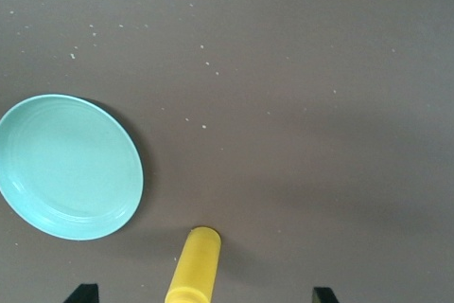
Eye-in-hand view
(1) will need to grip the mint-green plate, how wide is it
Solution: Roughly 7.8 inches.
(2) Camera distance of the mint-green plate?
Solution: The camera is 19.1 inches from the mint-green plate.
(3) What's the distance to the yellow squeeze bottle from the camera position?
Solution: 15.0 inches.
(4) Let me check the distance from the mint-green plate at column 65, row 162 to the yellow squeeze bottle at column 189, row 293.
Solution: 9.7 inches or so.
